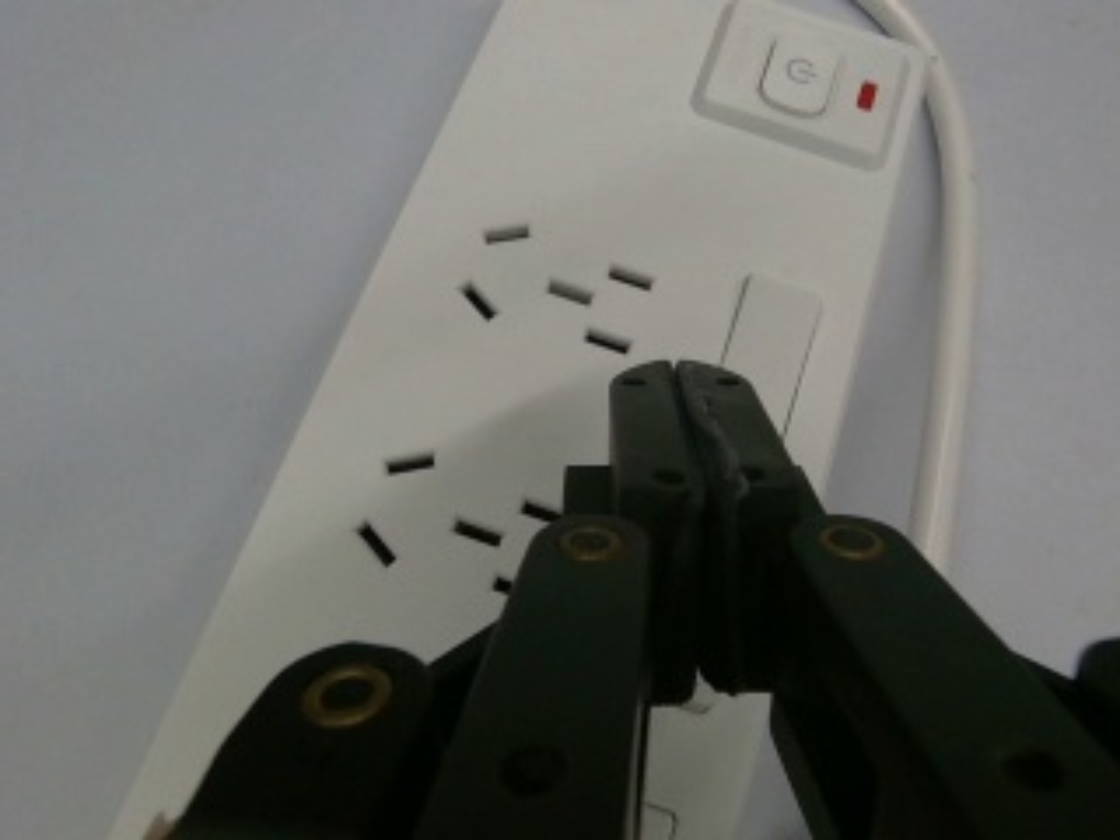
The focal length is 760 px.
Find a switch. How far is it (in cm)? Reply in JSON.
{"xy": [799, 71], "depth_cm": 14.6}
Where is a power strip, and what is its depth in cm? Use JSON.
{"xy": [645, 215], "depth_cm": 13.8}
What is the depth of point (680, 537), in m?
0.078
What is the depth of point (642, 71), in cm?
14.6
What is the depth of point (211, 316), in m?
0.154
